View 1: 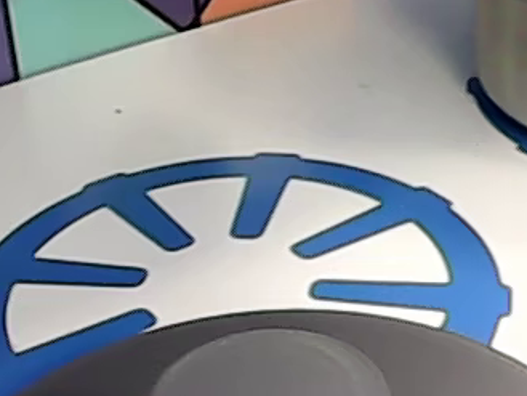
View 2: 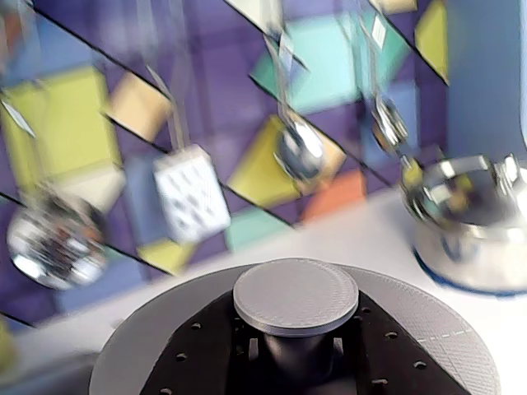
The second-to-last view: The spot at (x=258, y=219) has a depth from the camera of 210 millimetres.
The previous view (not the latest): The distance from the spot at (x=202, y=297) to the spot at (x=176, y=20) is 129 millimetres.
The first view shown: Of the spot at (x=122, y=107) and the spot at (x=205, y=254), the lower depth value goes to the spot at (x=205, y=254).
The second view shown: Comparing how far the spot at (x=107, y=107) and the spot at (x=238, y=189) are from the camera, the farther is the spot at (x=238, y=189).
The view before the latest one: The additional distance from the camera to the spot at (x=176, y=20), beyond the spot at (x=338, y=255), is 100 millimetres.
